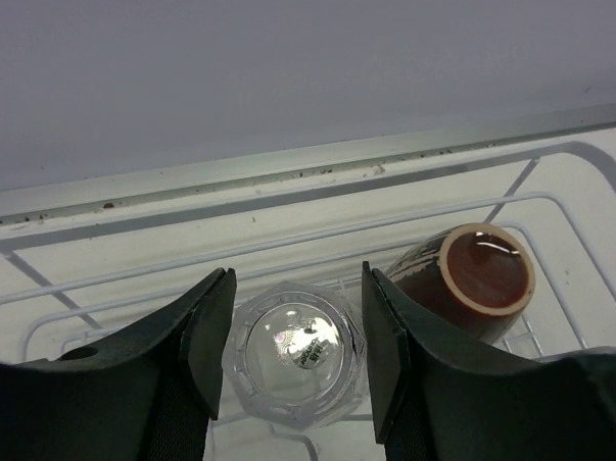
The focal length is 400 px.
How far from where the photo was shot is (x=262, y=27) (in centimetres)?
22.6

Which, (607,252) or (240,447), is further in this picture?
(607,252)

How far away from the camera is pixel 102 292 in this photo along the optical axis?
255 millimetres

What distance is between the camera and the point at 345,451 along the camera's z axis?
0.226 metres

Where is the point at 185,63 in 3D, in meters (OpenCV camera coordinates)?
(-0.072, -0.099, 0.237)

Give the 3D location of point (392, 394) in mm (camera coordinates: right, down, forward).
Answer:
(22, 42, 100)

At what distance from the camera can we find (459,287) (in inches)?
6.22

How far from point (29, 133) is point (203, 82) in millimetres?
117

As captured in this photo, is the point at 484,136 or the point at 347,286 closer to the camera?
the point at 347,286

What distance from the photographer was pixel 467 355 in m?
0.074

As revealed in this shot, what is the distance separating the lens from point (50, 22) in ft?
0.647

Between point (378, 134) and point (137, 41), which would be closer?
point (137, 41)

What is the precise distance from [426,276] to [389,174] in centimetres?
4.7

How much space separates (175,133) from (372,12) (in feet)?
0.508

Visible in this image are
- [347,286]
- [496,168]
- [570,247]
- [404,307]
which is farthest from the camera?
[496,168]

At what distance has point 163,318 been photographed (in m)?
0.101

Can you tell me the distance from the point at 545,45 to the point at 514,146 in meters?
0.082

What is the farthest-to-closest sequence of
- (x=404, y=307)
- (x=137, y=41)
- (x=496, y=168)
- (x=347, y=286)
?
(x=496, y=168)
(x=347, y=286)
(x=137, y=41)
(x=404, y=307)

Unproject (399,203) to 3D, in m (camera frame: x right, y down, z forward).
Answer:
(0.070, -0.020, 0.302)

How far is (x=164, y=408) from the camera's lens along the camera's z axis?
8.7 cm

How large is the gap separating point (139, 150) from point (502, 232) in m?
0.249

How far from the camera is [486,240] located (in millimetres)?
169

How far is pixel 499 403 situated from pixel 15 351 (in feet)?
0.907
